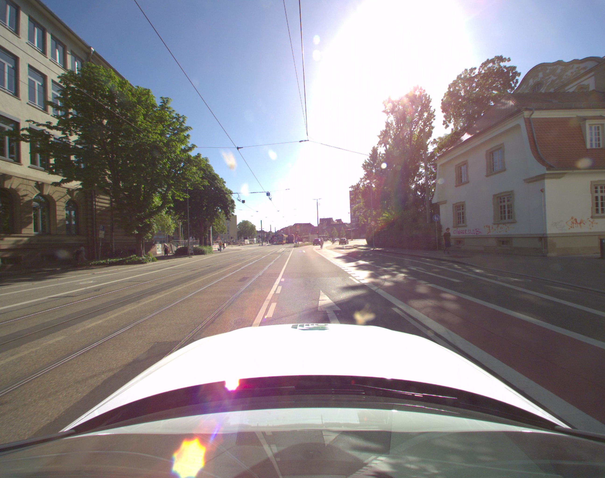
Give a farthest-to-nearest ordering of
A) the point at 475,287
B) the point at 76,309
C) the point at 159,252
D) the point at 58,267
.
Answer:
the point at 159,252
the point at 58,267
the point at 475,287
the point at 76,309

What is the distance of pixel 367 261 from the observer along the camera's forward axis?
594 inches

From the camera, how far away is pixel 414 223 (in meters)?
24.7

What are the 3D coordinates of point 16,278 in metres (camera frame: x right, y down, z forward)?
(-15.79, 2.16, 12.31)

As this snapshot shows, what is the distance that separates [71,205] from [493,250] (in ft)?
110

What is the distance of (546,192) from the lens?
11880 millimetres

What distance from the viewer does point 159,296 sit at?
21.8 feet

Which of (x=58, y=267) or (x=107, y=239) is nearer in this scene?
(x=58, y=267)

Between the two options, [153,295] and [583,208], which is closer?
[153,295]

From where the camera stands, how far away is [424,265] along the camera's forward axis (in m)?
12.0

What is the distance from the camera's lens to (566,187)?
11.9 meters

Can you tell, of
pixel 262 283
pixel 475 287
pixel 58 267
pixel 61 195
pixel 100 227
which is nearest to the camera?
pixel 475 287

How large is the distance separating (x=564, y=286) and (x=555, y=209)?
26.9 feet

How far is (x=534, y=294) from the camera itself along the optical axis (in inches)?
227

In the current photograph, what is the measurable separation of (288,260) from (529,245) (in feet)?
47.4

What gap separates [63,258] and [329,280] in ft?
73.3

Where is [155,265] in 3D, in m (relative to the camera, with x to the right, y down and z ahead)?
(-11.97, 2.15, 17.91)

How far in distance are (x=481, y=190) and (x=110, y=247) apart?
31.8 m

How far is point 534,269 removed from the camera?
9200 millimetres

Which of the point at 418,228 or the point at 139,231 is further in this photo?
the point at 418,228

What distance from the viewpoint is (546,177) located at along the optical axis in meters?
11.8

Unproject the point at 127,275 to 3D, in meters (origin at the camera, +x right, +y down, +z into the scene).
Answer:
(-9.34, 1.95, 11.81)

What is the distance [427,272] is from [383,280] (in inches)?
112
